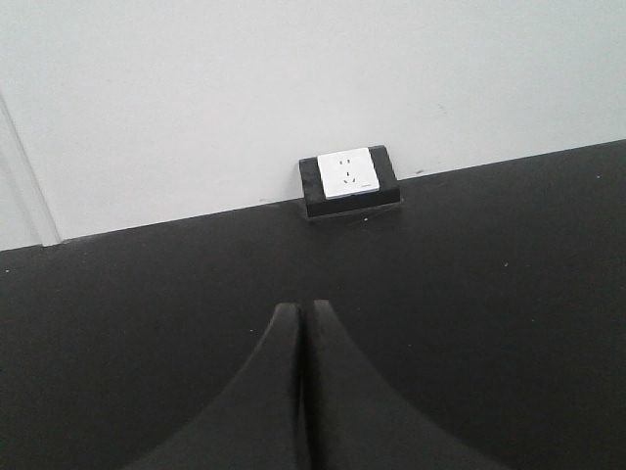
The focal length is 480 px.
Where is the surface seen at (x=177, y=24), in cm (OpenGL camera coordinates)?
(-18.1, 27.3, -70.6)

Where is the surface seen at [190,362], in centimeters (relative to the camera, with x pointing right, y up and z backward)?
(-11.3, -15.2, -49.0)

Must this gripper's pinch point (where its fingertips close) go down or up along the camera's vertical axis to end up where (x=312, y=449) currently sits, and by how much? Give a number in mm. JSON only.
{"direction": "down", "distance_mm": 19}

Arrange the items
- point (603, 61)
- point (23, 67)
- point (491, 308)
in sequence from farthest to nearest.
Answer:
point (603, 61) → point (23, 67) → point (491, 308)

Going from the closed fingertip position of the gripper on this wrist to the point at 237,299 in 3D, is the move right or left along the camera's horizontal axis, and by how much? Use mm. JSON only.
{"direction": "left", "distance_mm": 78}

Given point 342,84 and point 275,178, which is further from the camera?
point 275,178

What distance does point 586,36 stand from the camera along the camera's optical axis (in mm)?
759

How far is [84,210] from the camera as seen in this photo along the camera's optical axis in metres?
0.81

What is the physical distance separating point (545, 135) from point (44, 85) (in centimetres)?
80.7

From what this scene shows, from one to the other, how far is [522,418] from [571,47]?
0.63 meters

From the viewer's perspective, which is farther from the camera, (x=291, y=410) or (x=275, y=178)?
(x=275, y=178)

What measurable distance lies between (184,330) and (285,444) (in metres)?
0.51

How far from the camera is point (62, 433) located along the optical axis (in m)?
0.43

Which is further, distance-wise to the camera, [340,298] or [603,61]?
[603,61]

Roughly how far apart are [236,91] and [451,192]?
37.0cm

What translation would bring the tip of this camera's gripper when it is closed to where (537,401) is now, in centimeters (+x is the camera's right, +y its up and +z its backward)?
(18.4, -11.8, -25.9)

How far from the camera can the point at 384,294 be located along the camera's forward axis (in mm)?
539

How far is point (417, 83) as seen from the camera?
2.525ft

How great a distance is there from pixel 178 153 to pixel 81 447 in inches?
18.87

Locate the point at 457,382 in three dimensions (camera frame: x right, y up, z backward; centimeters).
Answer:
(13.2, -14.4, -41.1)

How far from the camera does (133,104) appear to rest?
0.75m

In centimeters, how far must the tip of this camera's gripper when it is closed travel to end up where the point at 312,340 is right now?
2.4

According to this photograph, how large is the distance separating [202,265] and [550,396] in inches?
17.47

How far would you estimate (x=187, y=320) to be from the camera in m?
0.56

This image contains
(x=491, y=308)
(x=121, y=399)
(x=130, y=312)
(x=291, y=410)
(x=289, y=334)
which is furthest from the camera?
(x=130, y=312)

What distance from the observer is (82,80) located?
0.73 m

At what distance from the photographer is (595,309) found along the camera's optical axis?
1.519ft
